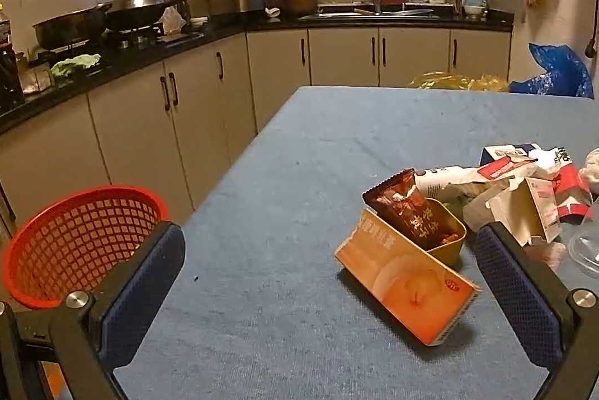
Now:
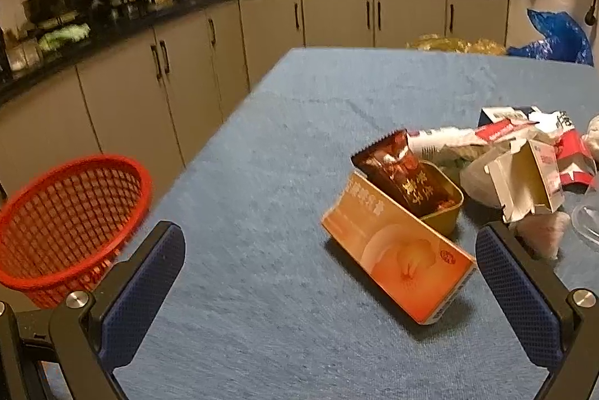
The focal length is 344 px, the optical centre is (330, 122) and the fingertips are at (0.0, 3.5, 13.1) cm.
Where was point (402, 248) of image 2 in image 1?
[410, 277]
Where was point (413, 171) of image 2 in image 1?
[419, 208]
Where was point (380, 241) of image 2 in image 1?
[390, 271]
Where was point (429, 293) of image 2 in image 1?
[435, 317]
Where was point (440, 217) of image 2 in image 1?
[445, 249]
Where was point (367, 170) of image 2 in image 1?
[377, 207]
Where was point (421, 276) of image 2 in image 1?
[428, 302]
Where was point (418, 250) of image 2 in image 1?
[425, 279]
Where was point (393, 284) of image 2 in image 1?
[402, 310]
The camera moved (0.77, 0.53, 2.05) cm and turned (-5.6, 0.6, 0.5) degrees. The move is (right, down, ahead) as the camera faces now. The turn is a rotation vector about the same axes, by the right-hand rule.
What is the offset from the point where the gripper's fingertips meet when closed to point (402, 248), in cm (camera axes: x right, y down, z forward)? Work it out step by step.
Same point in image 1: (410, 277)
Lens distortion: too large to triangulate
Depth by eye ≈ 18.7 cm
Right of the camera ≈ 4.2 cm
Down from the camera ≈ 7.2 cm
Offset = (right, down, depth) − fingertips = (4.2, 7.2, 18.7) − (0.0, 3.5, 13.1) = (4.2, 3.7, 5.6) cm
Between the fingers? no
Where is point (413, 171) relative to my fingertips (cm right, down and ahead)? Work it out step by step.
Same point in image 1: (419, 208)
Lens distortion: small
Corrected for the turn = (419, 208) rotated by (5.6, -0.6, -0.5) degrees = (414, 172)
Shift in x = 414 − 413 = 1 px, too small to triangulate
Depth by eye ≈ 24.2 cm
Right of the camera = (x − centre x) × depth ÷ focal length = (413 − 330) × 24.2 ÷ 344 = 5.8 cm
Down from the camera = (y − centre y) × depth ÷ focal length = (171 − 122) × 24.2 ÷ 344 = 3.4 cm
Offset = (right, down, depth) − fingertips = (5.8, 3.4, 24.2) − (0.0, 3.5, 13.1) = (5.8, -0.1, 11.1) cm
Between the fingers? no
